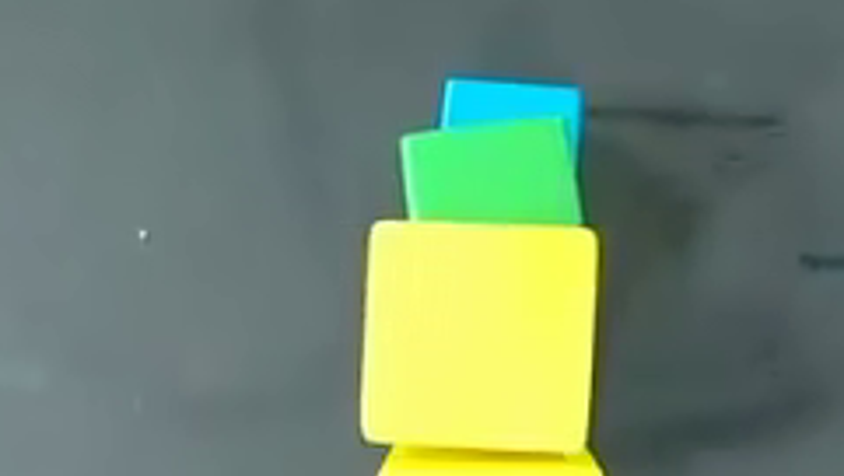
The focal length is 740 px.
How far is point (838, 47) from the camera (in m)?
0.186
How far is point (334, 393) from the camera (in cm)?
18.5
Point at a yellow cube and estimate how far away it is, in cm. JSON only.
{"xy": [481, 306], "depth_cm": 9.6}
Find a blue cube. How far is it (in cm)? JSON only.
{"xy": [474, 96], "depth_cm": 16.0}
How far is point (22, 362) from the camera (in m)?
0.190
